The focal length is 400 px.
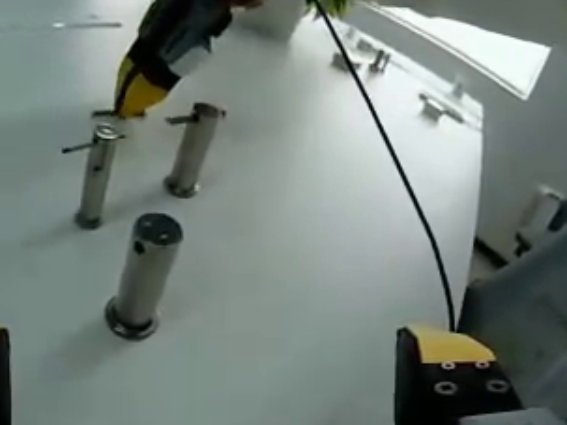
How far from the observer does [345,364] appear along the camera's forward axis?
0.224 metres

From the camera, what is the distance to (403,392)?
99 millimetres

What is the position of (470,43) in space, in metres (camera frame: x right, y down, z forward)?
(1.191, -0.951, 2.069)

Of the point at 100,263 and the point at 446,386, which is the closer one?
the point at 446,386

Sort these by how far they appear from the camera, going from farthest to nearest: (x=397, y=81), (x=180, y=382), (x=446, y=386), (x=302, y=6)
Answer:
(x=397, y=81) → (x=302, y=6) → (x=180, y=382) → (x=446, y=386)

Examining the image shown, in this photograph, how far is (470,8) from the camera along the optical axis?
0.248m

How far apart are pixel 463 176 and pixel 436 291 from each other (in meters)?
0.366

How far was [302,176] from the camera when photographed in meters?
0.374

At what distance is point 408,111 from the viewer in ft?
2.693

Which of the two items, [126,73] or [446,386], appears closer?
[446,386]

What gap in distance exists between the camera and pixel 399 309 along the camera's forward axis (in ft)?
0.930

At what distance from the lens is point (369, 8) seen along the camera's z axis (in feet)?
7.391

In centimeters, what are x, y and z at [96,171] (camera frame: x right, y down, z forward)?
(-9.8, -2.1, 19.1)

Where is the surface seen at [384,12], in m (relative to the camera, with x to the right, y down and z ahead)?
(0.694, -1.218, 2.226)

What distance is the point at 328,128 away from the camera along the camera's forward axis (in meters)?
0.510

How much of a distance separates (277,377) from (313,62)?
0.730 metres

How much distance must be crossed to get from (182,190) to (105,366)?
0.146 m

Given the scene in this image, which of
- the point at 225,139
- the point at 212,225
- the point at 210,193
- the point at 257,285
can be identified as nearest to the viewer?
the point at 257,285

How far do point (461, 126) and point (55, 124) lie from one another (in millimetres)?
998

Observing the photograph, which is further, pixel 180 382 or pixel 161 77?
pixel 161 77

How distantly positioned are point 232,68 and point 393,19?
2.082 meters

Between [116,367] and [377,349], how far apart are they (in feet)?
0.526

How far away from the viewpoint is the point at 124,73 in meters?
0.304
